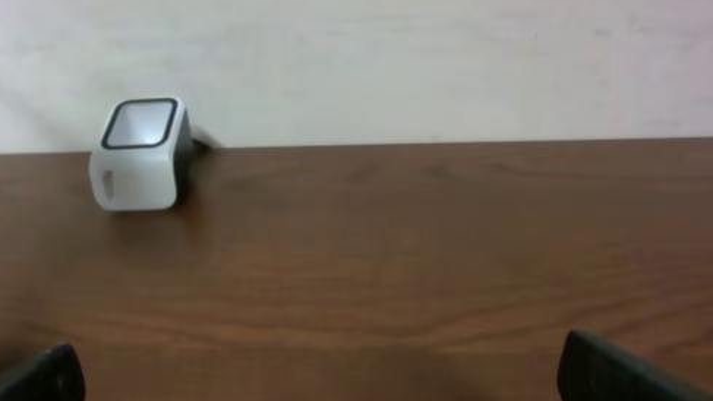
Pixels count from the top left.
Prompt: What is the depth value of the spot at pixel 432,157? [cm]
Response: It's 57.8 cm away.

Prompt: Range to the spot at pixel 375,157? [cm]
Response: 58.1 cm or so.

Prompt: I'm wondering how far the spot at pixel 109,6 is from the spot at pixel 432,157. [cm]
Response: approx 41.6 cm

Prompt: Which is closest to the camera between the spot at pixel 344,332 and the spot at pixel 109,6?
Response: The spot at pixel 344,332 is nearer the lens.

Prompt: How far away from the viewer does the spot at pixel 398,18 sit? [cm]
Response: Roughly 53.9 cm.

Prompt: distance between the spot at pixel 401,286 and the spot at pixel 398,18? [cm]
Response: 31.6 cm or so.

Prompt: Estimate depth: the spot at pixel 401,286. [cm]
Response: About 37.6 cm from the camera.

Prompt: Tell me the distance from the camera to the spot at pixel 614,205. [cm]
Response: Looks like 47.6 cm.

